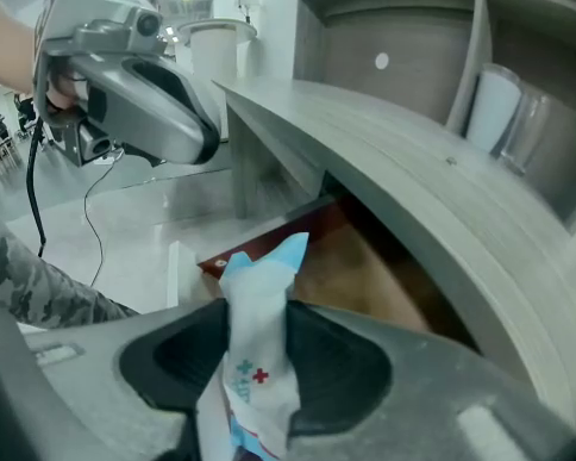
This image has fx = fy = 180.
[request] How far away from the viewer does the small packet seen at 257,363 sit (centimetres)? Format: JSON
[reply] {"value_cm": 8.7}
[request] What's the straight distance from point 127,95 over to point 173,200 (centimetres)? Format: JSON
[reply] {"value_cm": 92.6}
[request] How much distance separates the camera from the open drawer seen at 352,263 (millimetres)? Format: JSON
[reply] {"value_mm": 194}
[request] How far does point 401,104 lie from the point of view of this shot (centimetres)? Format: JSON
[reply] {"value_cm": 38.6}
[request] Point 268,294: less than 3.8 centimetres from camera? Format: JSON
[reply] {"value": false}
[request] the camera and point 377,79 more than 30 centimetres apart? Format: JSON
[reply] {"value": true}
